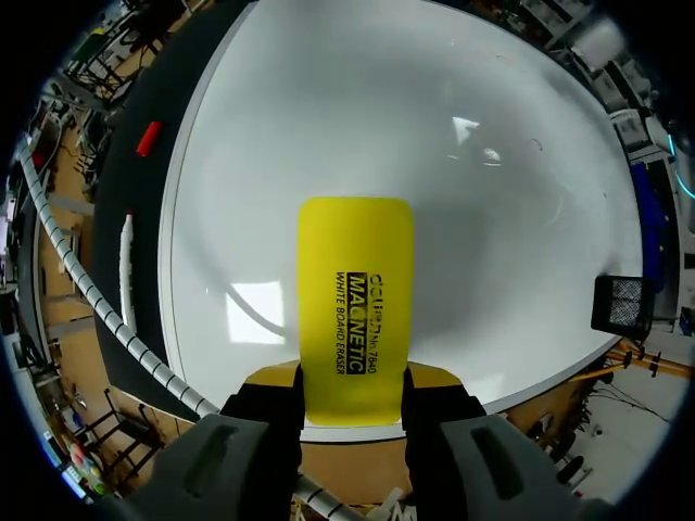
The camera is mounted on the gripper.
Is the eraser at column 355, row 294 farther from the camera than the whiteboard at column 380, row 121?
No

